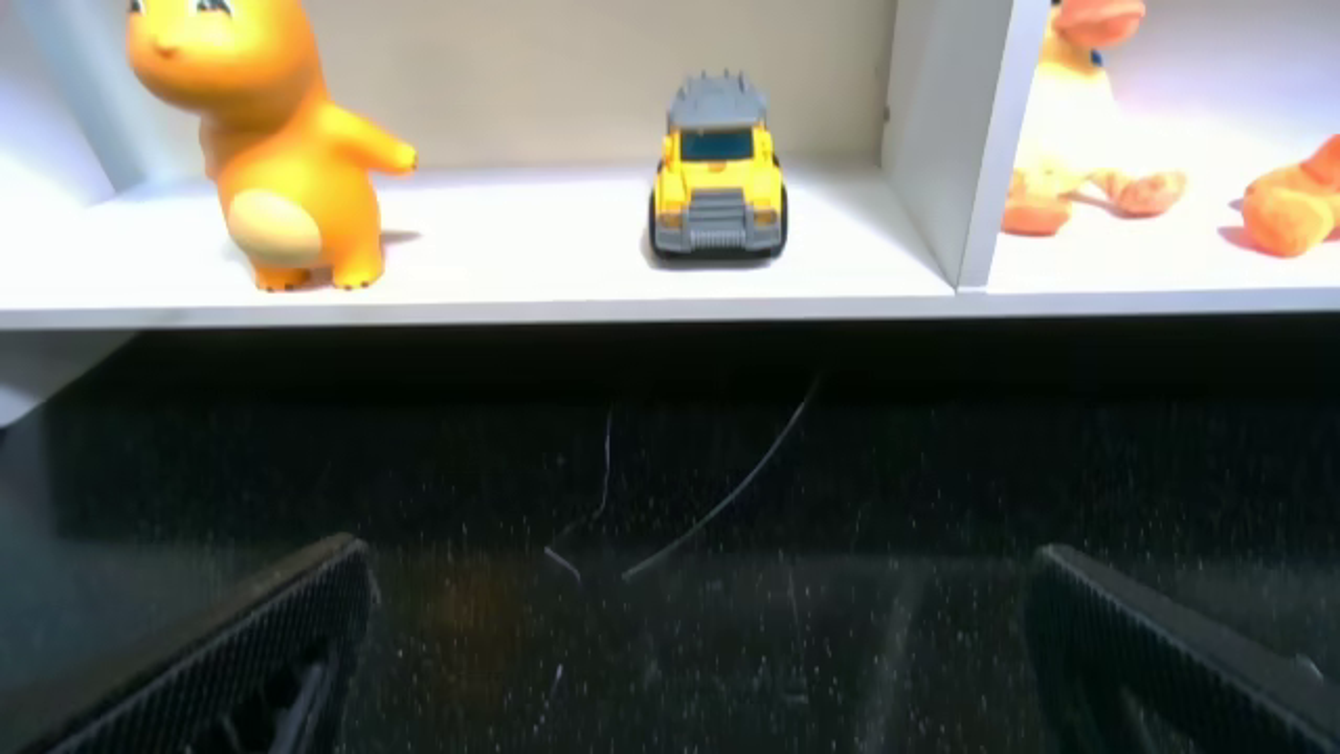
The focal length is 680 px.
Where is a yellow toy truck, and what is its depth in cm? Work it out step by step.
Position in the image: (719, 195)
Endpoints: (660, 165), (777, 165)
Size in the image = 777 - 660 = 117 px
Real size ~ 5.5 cm
Distance from the camera = focal length * real size / size in the image = 680 * 5.5 / 117 = 32.0 cm
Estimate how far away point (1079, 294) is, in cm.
29.6
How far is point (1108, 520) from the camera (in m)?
0.304
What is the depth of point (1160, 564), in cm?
28.3
